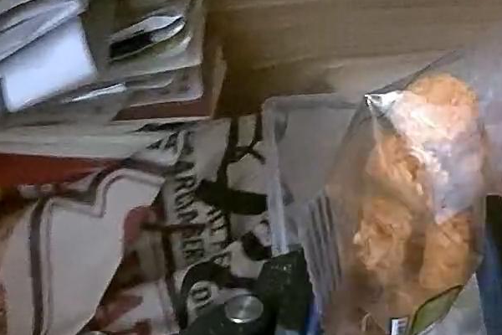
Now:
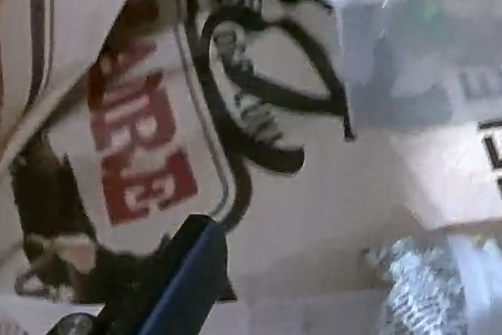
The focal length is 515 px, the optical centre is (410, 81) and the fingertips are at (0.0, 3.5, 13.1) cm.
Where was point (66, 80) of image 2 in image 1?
[68, 331]
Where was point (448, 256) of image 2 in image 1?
out of view
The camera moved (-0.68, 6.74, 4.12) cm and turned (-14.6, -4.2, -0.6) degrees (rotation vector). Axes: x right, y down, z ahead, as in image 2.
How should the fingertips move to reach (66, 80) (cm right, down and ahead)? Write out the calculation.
In image 1: (68, 331)
Lens distortion: too large to triangulate
Depth ≈ 18.5 cm
Right of the camera ≈ -14.7 cm
Down from the camera ≈ 0.0 cm
Offset = (right, down, depth) − fingertips = (-14.7, 0.0, 18.5) − (0.0, 3.5, 13.1) = (-14.7, -3.5, 5.4) cm
Is that point where the fingertips would close? no
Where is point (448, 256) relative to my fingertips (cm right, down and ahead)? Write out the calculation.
In image 1: out of view, so can't triangulate
Depth ≈ 12.6 cm
Right of the camera ≈ 1.0 cm
Down from the camera ≈ 4.5 cm
Offset = (right, down, depth) − fingertips = (1.0, 4.5, 12.6) − (0.0, 3.5, 13.1) = (1.0, 1.0, -0.5) cm
Is that point where the fingertips would close? yes
